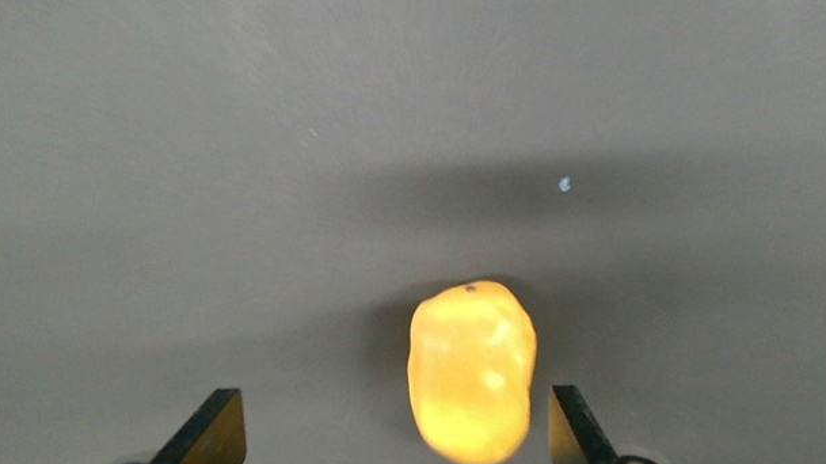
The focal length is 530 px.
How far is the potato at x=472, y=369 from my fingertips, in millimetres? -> 76 millimetres
